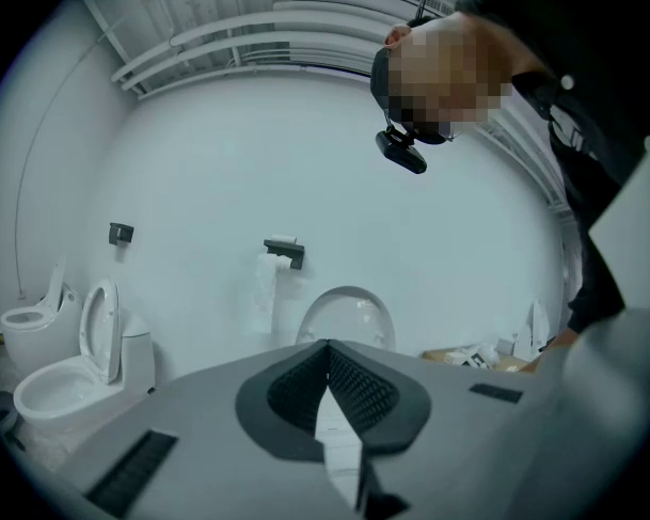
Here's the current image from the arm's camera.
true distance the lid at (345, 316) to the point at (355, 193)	59.5 cm
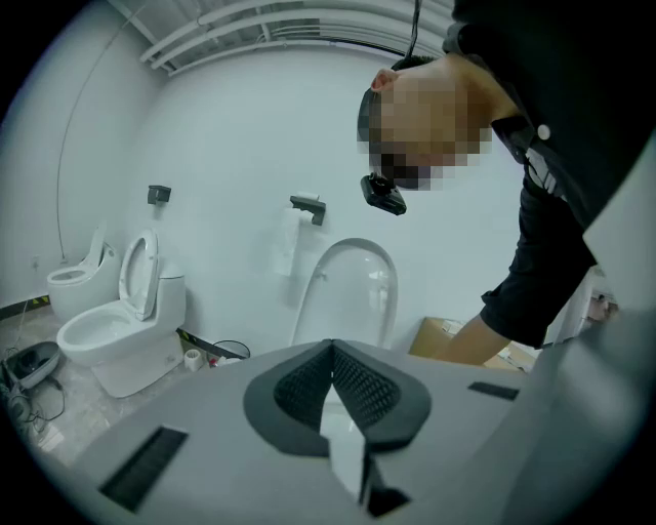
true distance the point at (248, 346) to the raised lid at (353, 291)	78.9 cm
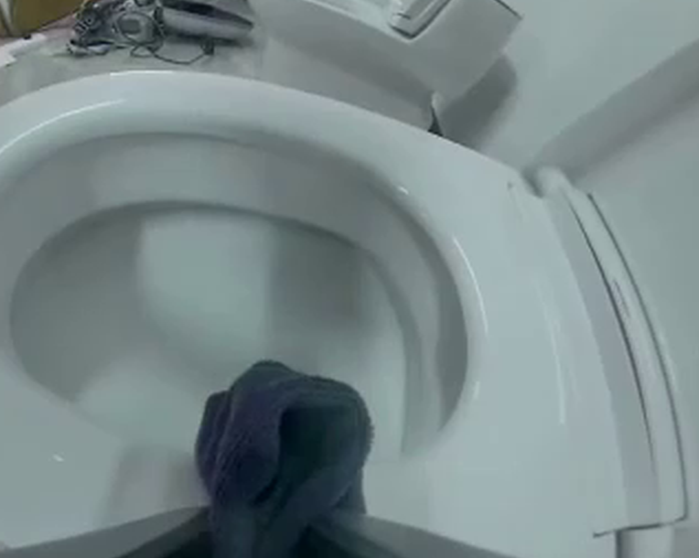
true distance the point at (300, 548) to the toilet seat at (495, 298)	22.3 cm
